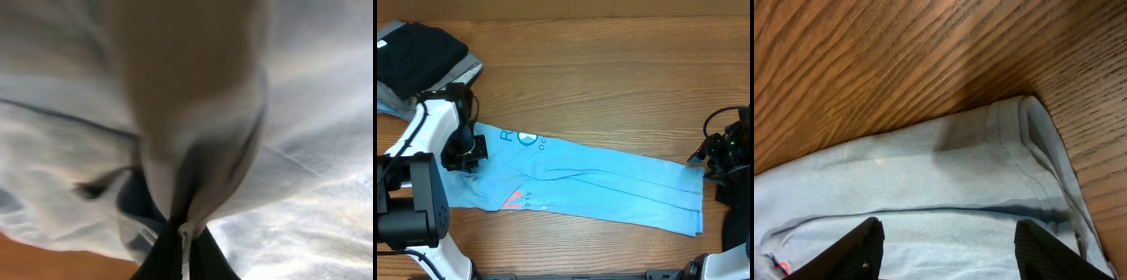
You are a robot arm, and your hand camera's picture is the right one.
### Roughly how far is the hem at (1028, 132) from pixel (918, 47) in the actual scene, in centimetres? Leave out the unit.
6.7

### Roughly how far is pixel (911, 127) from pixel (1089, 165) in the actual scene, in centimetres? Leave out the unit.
10.1

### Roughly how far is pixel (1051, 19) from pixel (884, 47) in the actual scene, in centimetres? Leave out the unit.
7.8

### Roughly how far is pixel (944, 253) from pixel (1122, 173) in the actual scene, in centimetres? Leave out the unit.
15.1

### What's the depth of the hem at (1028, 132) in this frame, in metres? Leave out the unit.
0.123

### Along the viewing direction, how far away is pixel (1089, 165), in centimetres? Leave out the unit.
13.0

